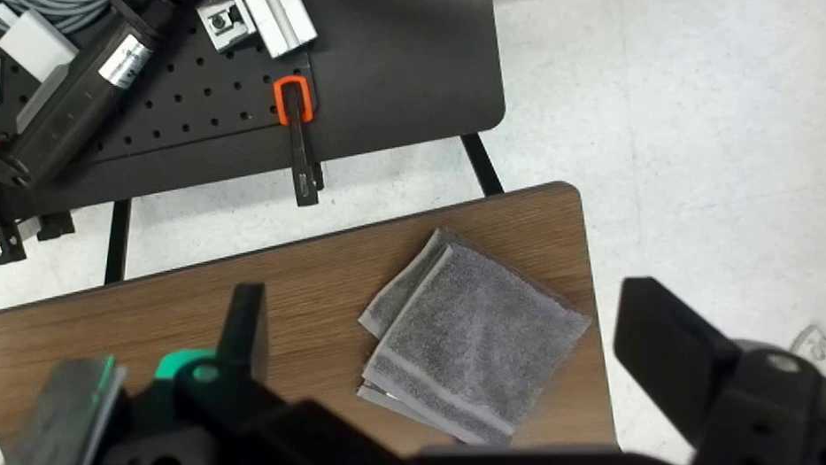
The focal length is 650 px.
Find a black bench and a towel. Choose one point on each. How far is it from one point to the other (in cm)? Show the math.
Black bench: pixel (405, 28), depth ≈ 59.4 cm
Towel: pixel (477, 339), depth ≈ 64.2 cm
Offset in the image plane ≈ 30.2 cm
Depth offset = 64.2 - 59.4 = 4.8 cm
Distance = √(offset in the image plane² + depth offset²) = √(30.2² + 4.8²) = 30.6 cm
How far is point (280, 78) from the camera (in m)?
0.603
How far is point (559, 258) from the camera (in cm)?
63.6
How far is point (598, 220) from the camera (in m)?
1.331
